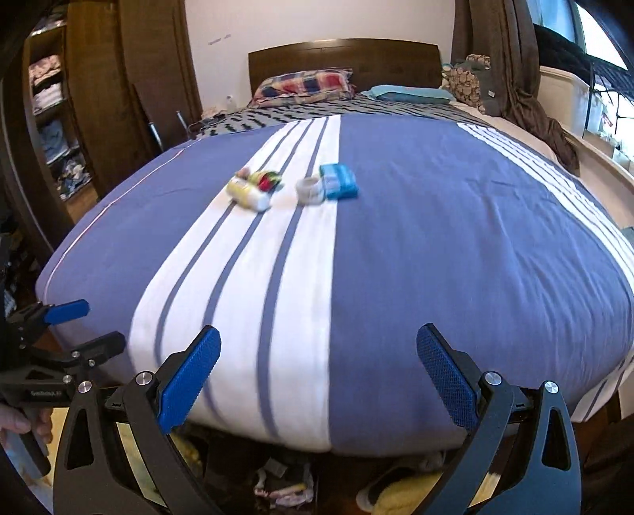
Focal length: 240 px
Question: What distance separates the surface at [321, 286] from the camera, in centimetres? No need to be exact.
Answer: 19 cm

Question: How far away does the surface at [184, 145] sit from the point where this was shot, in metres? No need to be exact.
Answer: 0.84 m

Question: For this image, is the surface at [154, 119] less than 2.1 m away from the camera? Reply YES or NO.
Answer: YES

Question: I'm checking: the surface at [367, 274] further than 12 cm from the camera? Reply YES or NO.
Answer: YES

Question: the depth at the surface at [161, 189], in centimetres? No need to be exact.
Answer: 46 cm

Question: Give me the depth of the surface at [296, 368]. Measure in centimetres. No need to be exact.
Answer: 16 cm

